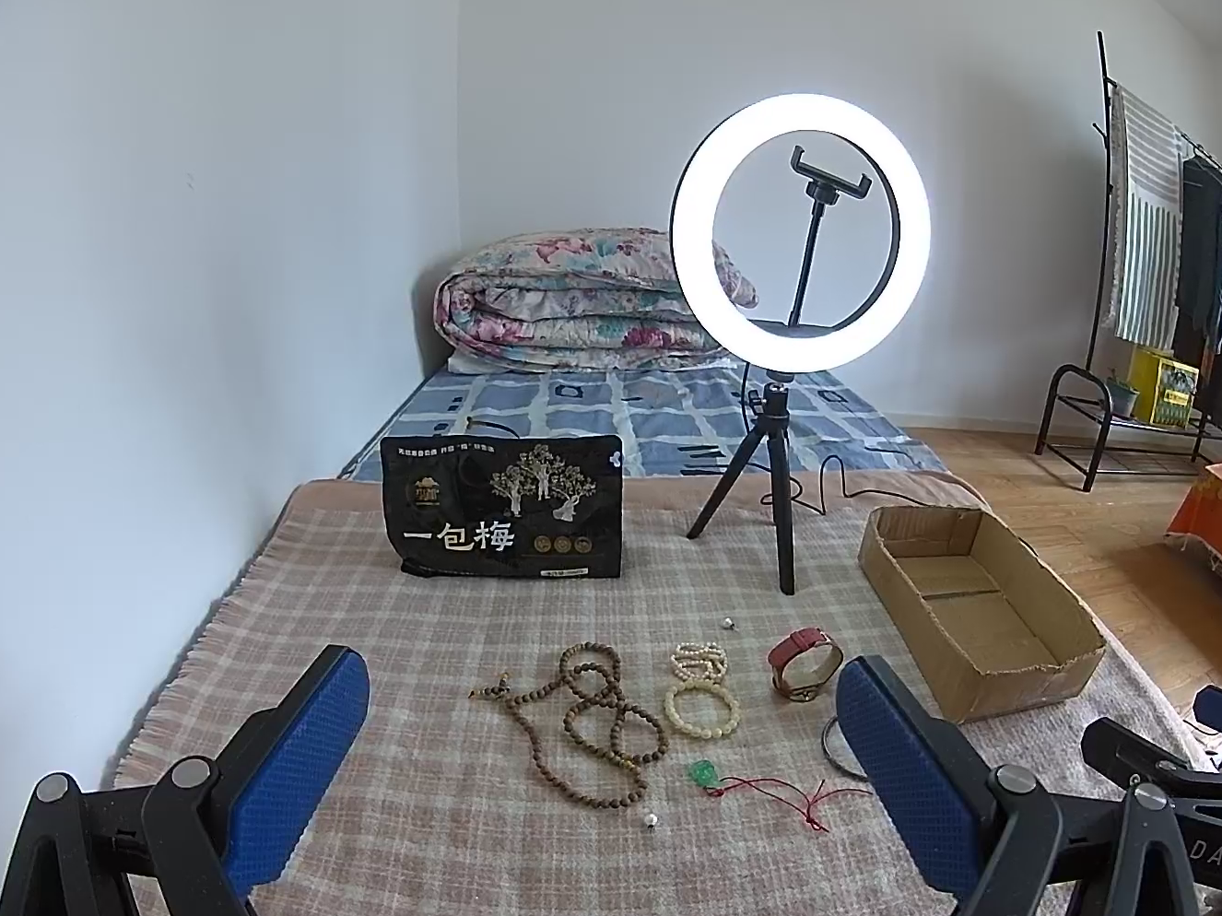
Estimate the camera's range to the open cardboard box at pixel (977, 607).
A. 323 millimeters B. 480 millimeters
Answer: B
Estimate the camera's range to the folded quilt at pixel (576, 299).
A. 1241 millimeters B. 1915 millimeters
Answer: A
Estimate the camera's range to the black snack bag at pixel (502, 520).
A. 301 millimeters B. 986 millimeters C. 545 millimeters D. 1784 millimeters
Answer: C
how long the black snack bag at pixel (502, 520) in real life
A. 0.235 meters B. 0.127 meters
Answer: A
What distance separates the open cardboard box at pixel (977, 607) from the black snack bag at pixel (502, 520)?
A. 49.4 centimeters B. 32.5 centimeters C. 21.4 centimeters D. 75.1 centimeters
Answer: A
